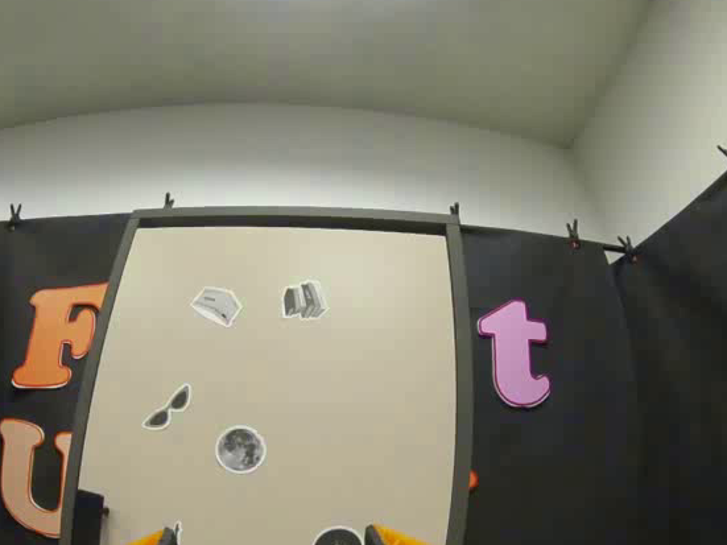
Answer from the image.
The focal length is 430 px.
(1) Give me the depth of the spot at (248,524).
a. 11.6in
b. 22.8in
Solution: a
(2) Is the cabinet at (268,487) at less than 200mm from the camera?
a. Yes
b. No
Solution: b
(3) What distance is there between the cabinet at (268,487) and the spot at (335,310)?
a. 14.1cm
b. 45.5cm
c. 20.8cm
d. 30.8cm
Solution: c
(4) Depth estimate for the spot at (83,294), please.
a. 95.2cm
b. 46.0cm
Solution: a
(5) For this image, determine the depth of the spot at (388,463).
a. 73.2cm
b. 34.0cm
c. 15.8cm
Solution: b
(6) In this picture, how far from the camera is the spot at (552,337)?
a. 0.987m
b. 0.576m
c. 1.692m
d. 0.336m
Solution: a
